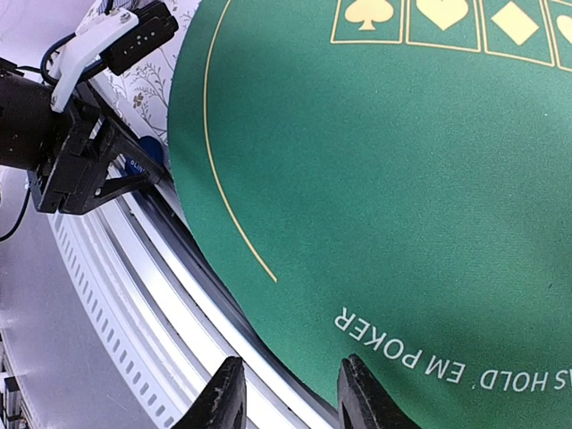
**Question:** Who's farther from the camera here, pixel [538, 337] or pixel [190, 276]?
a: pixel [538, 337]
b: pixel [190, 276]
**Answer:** b

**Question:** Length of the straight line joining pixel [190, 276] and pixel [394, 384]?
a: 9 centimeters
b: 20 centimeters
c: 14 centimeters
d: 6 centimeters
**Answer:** c

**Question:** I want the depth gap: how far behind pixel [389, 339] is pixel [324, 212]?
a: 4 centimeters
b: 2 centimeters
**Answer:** b

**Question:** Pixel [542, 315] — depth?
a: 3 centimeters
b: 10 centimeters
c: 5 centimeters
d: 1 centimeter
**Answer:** b

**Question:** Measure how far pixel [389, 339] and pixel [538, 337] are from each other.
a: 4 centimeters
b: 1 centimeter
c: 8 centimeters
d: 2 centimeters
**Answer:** c

